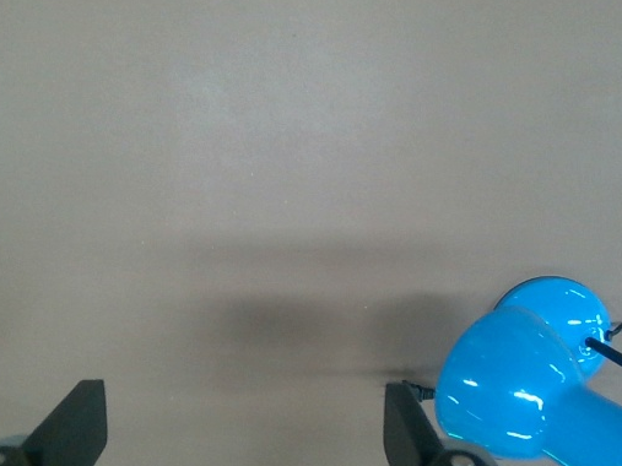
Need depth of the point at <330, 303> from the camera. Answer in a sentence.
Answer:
I'd estimate 0.555 m.
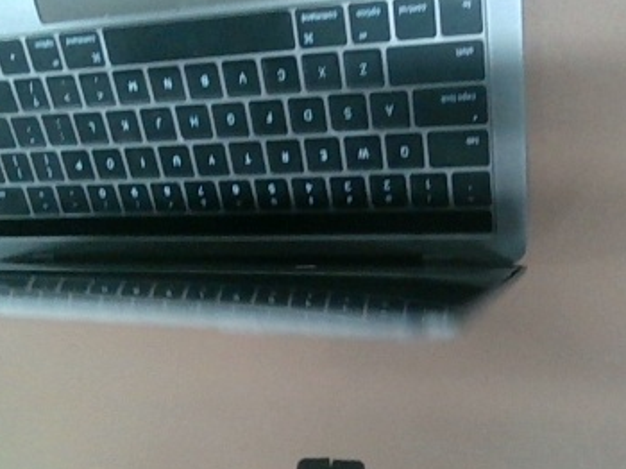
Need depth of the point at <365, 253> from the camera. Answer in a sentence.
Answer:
I'd estimate 0.325 m.
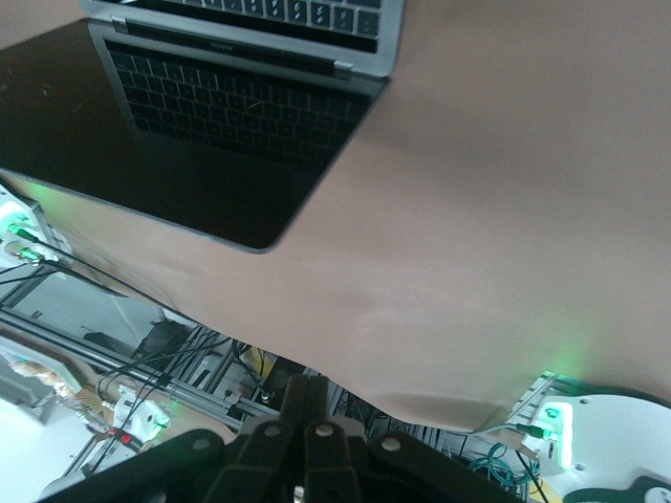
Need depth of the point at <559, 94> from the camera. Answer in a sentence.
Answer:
I'd estimate 0.287 m.
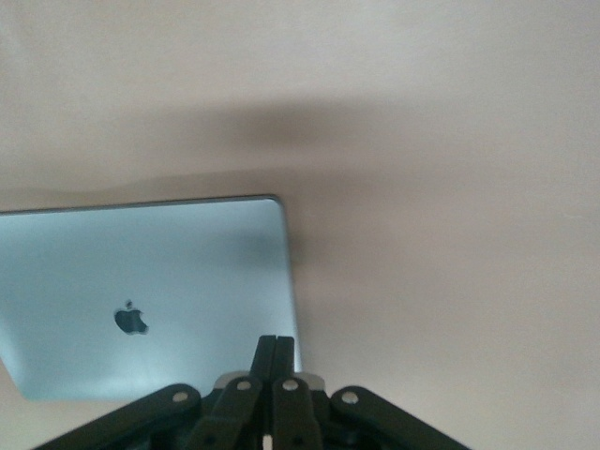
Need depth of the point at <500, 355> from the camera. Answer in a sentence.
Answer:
I'd estimate 0.341 m.
